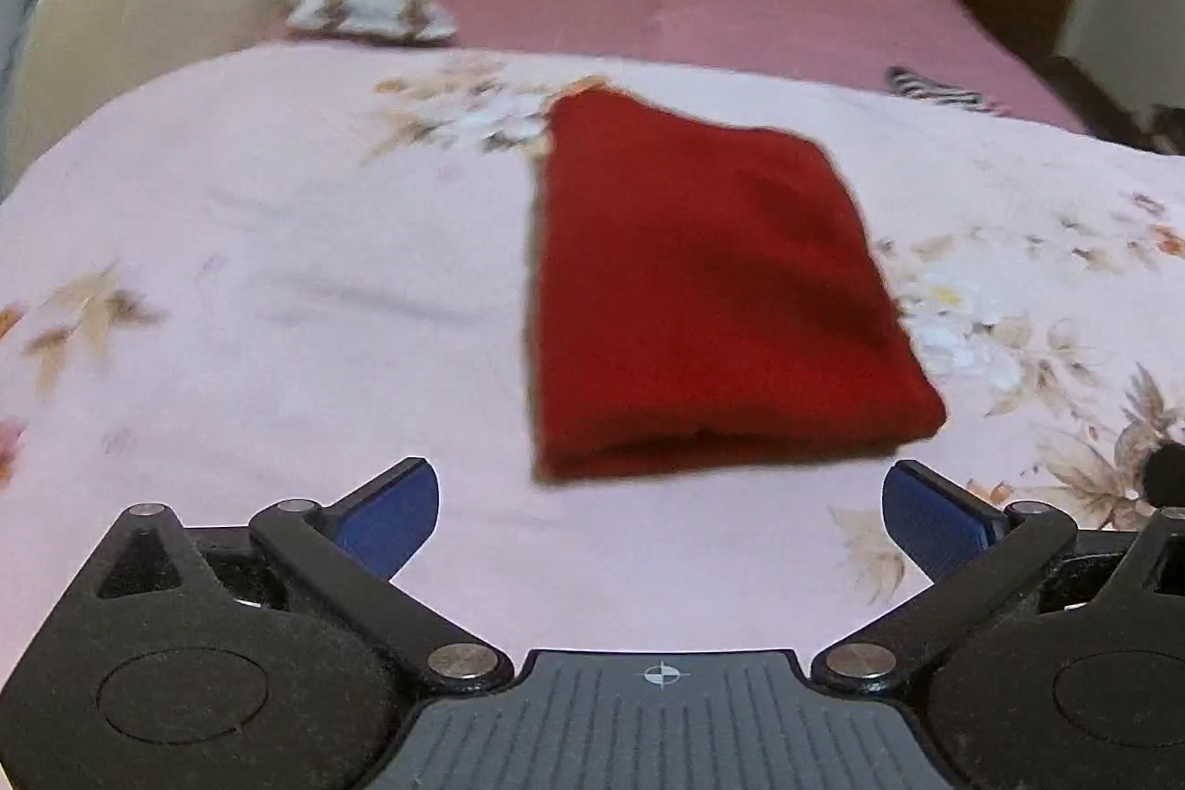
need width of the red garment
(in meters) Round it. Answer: 0.20
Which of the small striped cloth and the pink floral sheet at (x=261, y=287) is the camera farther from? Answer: small striped cloth
